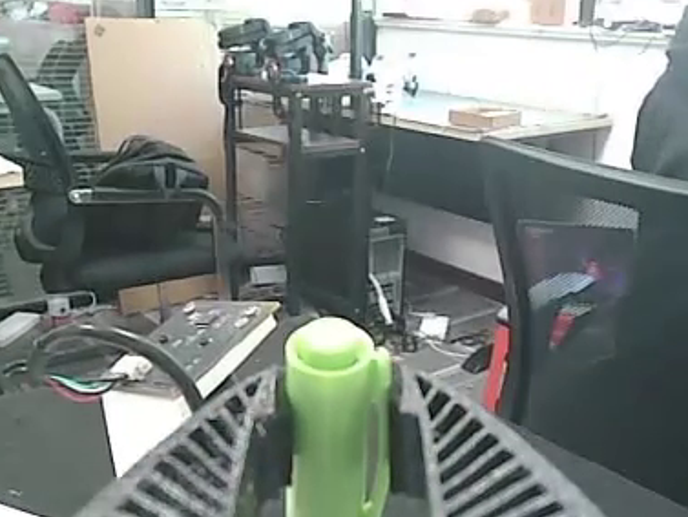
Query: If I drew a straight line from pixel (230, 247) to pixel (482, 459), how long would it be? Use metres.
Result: Straight line: 2.18 metres.
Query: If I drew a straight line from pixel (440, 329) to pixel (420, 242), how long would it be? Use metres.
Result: Straight line: 0.58 metres.
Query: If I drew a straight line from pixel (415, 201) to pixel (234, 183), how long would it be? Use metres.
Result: Straight line: 0.67 metres.
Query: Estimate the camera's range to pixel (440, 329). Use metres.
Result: 2.66 metres, roughly.
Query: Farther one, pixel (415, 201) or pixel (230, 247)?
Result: Pixel (415, 201), it's more distant.
